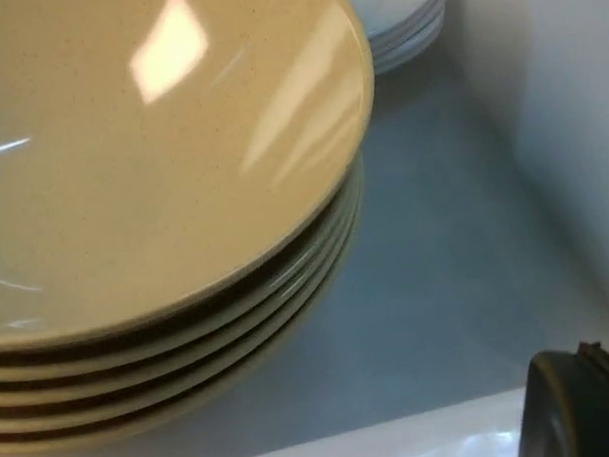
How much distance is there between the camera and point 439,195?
1.431 feet

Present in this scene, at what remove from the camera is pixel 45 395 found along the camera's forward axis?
0.820ft

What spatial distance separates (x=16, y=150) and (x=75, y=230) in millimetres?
47

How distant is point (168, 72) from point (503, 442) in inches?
9.08

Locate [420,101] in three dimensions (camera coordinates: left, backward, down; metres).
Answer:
(-0.061, -0.475, -0.067)

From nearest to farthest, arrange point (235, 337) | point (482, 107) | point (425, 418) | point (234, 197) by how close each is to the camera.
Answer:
point (425, 418) → point (235, 337) → point (234, 197) → point (482, 107)

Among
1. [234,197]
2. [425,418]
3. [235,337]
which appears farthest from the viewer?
[234,197]

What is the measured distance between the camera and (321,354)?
0.385m

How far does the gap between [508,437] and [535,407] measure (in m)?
0.094

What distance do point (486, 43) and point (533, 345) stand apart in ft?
0.525

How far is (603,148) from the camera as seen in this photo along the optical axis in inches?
14.79

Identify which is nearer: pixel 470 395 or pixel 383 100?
pixel 470 395

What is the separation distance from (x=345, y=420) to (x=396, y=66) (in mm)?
182

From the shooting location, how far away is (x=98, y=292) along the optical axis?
33.0 centimetres

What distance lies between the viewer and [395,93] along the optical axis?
0.478m

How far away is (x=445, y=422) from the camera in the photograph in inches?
8.13

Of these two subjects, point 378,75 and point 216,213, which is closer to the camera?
point 216,213

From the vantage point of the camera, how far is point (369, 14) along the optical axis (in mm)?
443

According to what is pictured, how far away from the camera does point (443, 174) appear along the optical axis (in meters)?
0.444

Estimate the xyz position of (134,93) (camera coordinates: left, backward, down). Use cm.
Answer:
(7.3, -38.1, -5.8)

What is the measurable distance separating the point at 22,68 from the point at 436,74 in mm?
221

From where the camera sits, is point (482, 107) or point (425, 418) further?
point (482, 107)

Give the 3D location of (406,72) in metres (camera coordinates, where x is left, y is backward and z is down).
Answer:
(-0.055, -0.488, -0.085)
